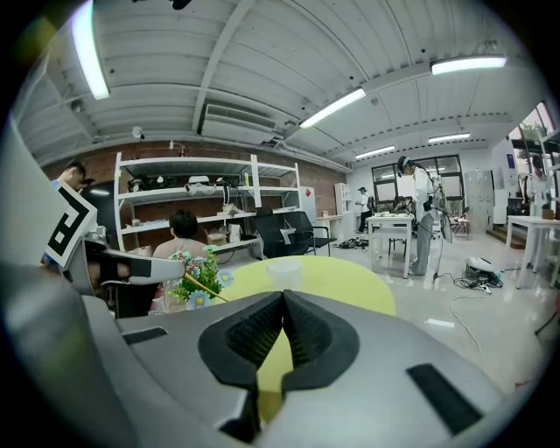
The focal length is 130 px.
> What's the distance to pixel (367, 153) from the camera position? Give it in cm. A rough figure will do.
About 384 cm from the camera.
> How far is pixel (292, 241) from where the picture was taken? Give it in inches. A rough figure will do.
110 in or so.
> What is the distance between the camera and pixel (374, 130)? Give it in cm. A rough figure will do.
Looks like 295 cm.
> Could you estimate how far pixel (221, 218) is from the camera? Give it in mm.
Approximately 2032 mm.
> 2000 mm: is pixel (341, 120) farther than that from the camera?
Yes.
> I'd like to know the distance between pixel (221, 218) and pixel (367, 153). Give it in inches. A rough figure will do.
Roughly 195 in.
